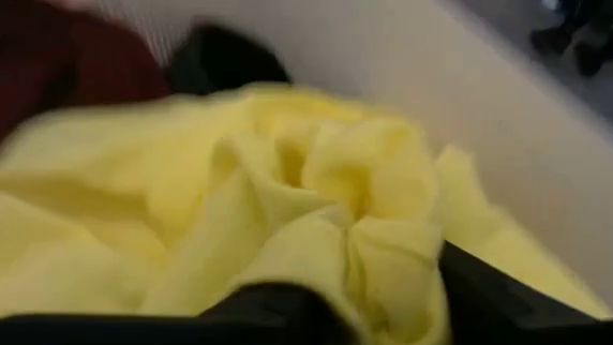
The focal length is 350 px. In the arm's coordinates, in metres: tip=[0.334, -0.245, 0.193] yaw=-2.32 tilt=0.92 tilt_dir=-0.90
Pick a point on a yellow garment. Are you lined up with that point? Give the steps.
Yellow garment: at (382, 267)
Going straight down, the gripper lands at: (374, 253)
Gap right in the image ~ -0.007 m (as if seen from straight overhead; perspective puts the point's pixel right of the landing spot)
Gap up in the image ~ -0.016 m
Image right, in the arm's axes = (cos(yaw), sin(yaw)) = (cos(-2.32), sin(-2.32)) = (-0.681, -0.732)
Image up, in the arm's axes = (-sin(yaw), cos(yaw)) = (0.732, -0.681)
Move = gap right * image right + gap up * image up = -0.007 * (-0.681, -0.732) + (-0.016) * (0.732, -0.681) = (-0.007, 0.016) m
Goal = tip + move = (0.334, -0.245) + (-0.007, 0.016) = (0.327, -0.229) m
Distance to move = sqrt((-0.007)**2 + 0.016**2) = 0.017 m
Lined up (within 0.02 m)? 0.017 < 0.02, so yes
